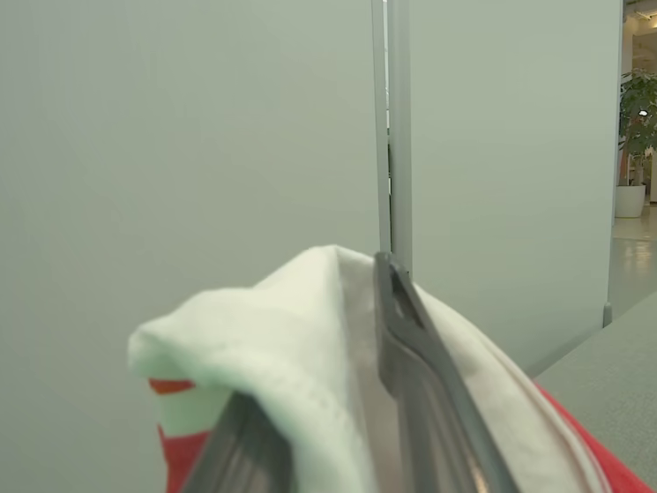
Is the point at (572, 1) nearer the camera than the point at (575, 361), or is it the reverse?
the point at (575, 361)
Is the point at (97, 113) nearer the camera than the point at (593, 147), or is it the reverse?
the point at (97, 113)
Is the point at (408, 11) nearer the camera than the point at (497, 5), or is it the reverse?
the point at (408, 11)
